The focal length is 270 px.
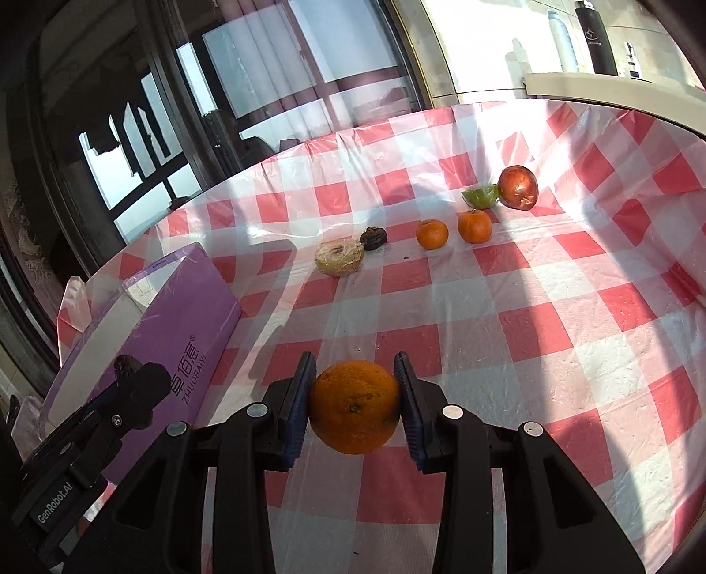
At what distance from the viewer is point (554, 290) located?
214 millimetres

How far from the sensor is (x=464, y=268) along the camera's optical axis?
11.32 inches

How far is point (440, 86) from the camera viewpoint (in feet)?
1.489

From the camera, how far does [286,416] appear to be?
0.078 metres

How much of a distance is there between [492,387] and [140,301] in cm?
54.8

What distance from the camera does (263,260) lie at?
0.481m

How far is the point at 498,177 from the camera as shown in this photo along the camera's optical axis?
0.375m

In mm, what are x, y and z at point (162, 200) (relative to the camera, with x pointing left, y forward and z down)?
(1669, 1841, -812)

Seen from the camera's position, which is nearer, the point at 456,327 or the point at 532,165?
the point at 456,327

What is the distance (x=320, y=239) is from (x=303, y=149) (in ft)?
0.533

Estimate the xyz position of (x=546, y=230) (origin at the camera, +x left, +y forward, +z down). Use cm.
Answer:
(-25.3, 28.6, -8.3)

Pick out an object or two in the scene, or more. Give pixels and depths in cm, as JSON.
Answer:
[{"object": "purple box", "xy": [177, 336], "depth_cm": 23.6}]

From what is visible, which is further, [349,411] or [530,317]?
[530,317]

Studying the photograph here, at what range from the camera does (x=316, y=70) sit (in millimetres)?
546

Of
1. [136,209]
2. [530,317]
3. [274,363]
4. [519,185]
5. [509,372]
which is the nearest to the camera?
[509,372]

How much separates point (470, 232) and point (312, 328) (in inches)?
8.60

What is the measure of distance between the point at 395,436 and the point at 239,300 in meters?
0.330

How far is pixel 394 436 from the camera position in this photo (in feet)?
0.562
